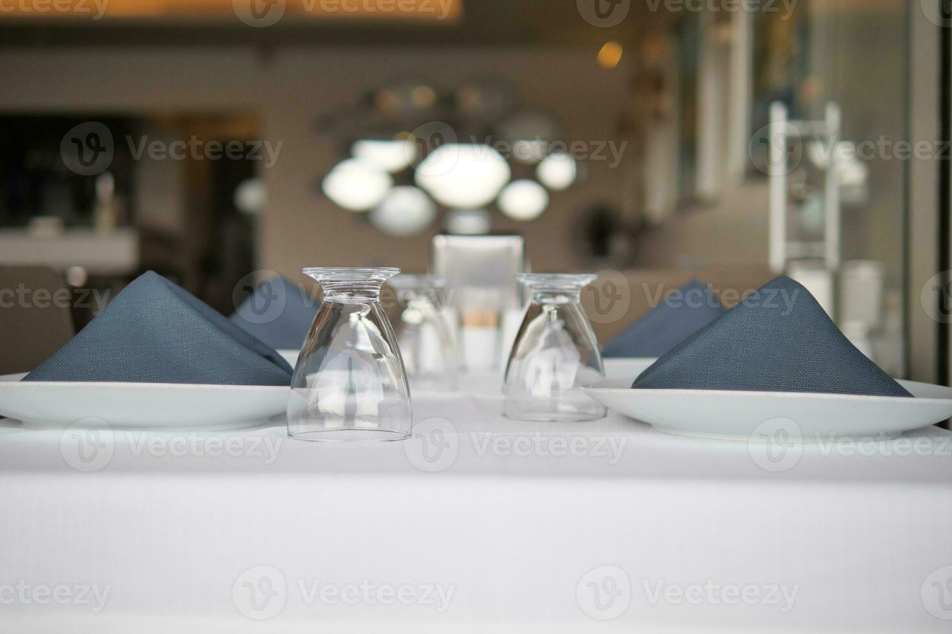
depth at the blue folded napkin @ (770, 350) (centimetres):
98.6
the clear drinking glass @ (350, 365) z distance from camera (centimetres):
97.6
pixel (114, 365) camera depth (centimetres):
100.5
